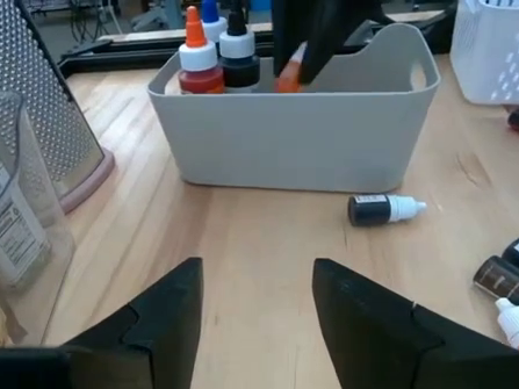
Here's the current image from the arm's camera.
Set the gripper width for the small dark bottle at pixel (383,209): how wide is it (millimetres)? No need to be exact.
19 millimetres
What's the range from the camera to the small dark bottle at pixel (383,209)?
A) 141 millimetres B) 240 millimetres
B
